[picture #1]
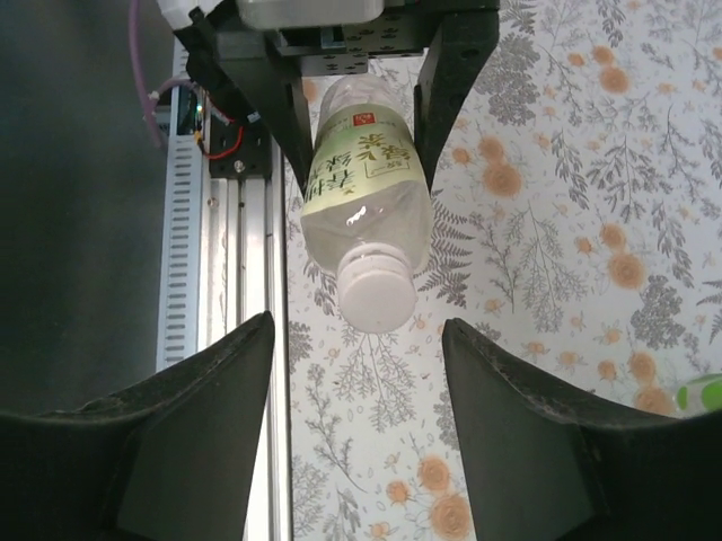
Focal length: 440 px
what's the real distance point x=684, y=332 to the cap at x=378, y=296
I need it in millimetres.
470
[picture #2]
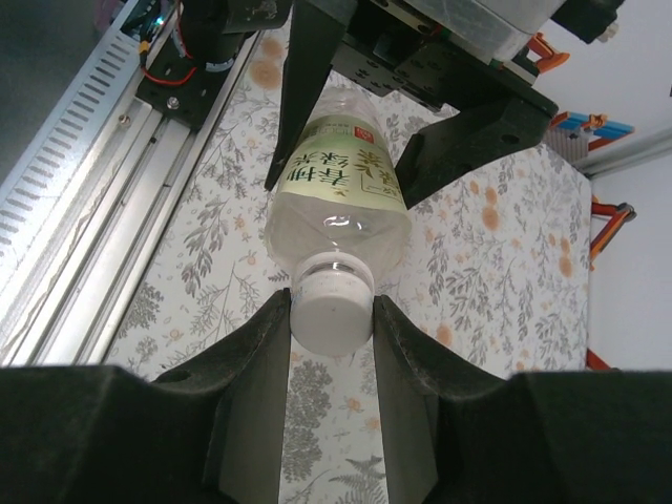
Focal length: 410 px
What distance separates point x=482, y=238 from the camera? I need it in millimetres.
644
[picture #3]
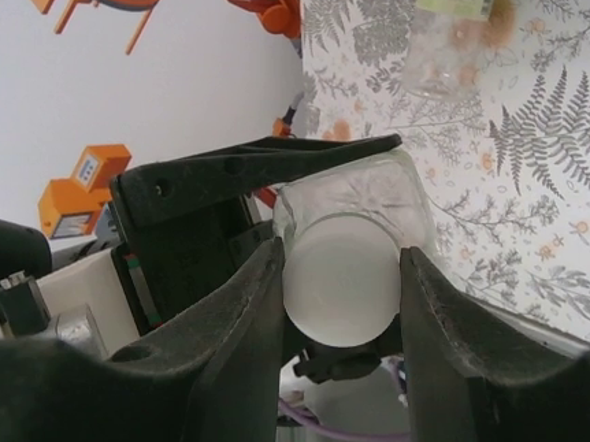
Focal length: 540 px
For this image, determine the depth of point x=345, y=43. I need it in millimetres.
651
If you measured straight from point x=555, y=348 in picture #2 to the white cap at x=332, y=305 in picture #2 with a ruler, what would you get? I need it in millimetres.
676
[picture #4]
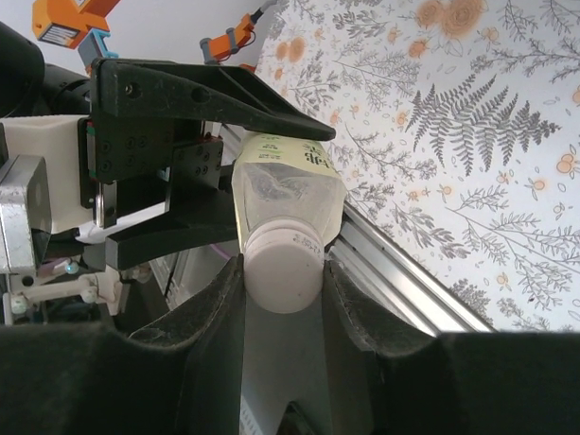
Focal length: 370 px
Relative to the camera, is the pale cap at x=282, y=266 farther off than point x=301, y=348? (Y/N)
N
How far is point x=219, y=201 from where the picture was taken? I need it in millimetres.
258
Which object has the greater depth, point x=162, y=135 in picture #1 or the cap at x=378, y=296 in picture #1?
point x=162, y=135 in picture #1
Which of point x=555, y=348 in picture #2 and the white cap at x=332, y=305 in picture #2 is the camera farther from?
point x=555, y=348 in picture #2
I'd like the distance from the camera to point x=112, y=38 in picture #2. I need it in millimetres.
418
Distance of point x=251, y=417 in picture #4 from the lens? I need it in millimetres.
715
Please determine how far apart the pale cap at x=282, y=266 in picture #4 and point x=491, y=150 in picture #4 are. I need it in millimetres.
324
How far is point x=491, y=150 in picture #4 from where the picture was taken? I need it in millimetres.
371
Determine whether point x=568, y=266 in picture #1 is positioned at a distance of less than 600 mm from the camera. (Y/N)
Y
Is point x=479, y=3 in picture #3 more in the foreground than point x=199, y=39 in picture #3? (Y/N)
Y
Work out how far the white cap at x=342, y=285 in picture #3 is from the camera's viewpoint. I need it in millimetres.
139
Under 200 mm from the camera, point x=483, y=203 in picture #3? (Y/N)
N
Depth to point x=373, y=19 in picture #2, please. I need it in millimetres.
186
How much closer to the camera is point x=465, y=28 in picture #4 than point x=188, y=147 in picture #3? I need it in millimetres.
384
